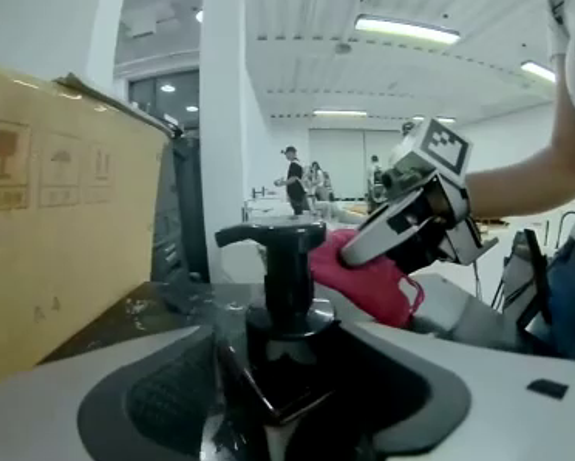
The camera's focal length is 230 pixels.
Tell me the distance from the viewpoint to the black pump soap dispenser near (x=280, y=293).
(a) 5.6 centimeters (b) 8.9 centimeters
b

Tell me the distance from the viewpoint to pixel (x=186, y=53).
(a) 295.8 centimeters (b) 542.8 centimeters (c) 161.3 centimeters
a

Tell me the distance from the viewpoint to pixel (x=343, y=254).
(a) 7.4 centimeters (b) 10.8 centimeters (c) 22.9 centimeters (d) 15.7 centimeters
c

Tell me the distance from the viewpoint to pixel (x=84, y=104).
(a) 16.8 centimeters (b) 56.0 centimeters (c) 9.2 centimeters (d) 30.7 centimeters
a

